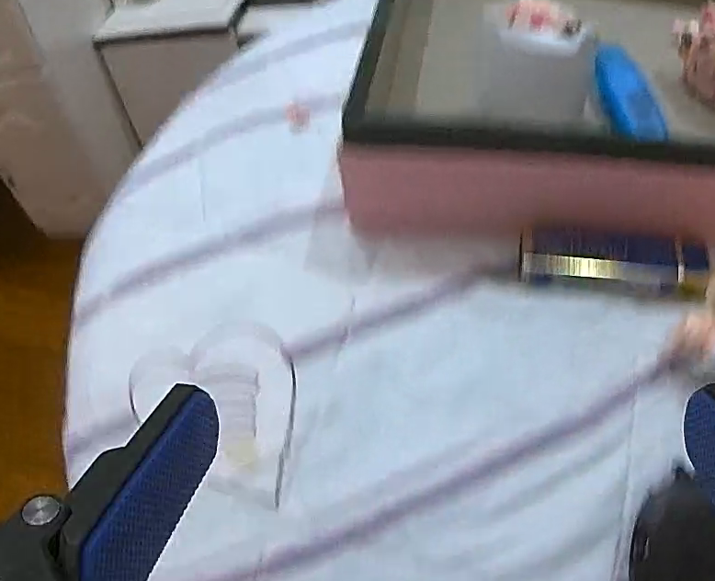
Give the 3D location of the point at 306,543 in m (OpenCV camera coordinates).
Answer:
(-0.019, 0.081, 0.170)

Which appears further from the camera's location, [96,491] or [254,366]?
[254,366]

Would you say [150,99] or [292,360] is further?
[150,99]

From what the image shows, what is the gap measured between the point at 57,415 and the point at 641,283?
3.613 feet

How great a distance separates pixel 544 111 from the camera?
0.229m

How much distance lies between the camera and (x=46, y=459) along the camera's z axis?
3.128 ft

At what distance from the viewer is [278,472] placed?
0.603ft

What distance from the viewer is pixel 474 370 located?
19.7cm

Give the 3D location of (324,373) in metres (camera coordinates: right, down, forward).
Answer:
(-0.012, 0.030, 0.202)

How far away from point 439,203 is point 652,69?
0.173 metres

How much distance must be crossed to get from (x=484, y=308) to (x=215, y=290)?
0.107m

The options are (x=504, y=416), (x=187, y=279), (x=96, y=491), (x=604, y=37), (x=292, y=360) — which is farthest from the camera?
(x=604, y=37)

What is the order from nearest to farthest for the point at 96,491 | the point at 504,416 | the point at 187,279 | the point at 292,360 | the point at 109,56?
1. the point at 96,491
2. the point at 504,416
3. the point at 292,360
4. the point at 187,279
5. the point at 109,56

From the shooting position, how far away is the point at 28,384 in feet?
3.419

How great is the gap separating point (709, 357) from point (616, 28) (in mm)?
238

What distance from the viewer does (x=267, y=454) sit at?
0.188 metres

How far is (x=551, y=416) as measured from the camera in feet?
0.602

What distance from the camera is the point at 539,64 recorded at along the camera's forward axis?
0.216 m

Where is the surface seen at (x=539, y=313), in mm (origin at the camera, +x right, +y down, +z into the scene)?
(68, 9, 206)

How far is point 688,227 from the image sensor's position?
201mm

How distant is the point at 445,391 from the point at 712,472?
0.365 ft

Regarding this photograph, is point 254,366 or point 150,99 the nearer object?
point 254,366

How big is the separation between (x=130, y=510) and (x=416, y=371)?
130 mm
